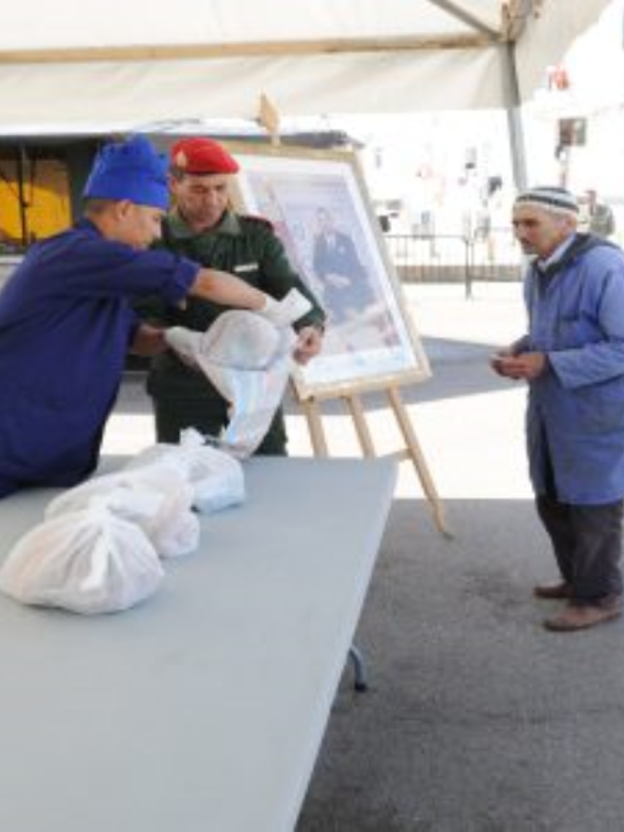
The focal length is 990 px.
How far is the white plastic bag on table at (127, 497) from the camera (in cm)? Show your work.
Endpoints: (54, 497), (198, 545)
Real size ~ 30.3 cm
Size in pixels = sqrt((198 - 54)**2 + (545 - 497)**2) = 152 px
Distance = focal length * real size / size in pixels = 990 * 30.3 / 152 = 197.3 cm
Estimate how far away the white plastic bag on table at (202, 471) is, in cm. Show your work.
Endpoints: (153, 444), (243, 501)
Real size ~ 25.0 cm
Size in pixels = sqrt((243 - 153)**2 + (501 - 444)**2) = 107 px
Distance = focal length * real size / size in pixels = 990 * 25.0 / 107 = 231.3 cm
